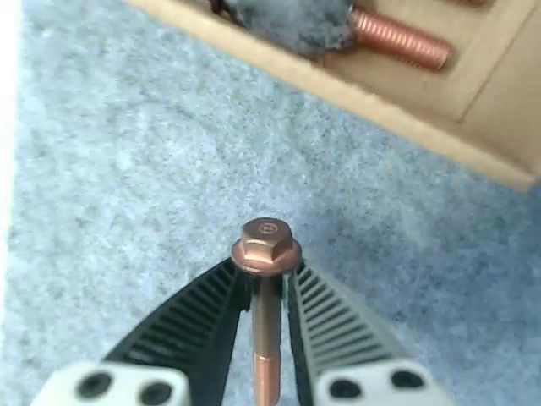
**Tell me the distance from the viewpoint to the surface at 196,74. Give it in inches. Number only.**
5.1

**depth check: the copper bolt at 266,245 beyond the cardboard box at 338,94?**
yes

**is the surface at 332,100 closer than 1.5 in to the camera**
no

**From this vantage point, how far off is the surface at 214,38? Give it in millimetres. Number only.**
76

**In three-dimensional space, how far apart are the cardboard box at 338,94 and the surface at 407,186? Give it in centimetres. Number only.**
6.9

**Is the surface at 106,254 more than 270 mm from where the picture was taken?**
no

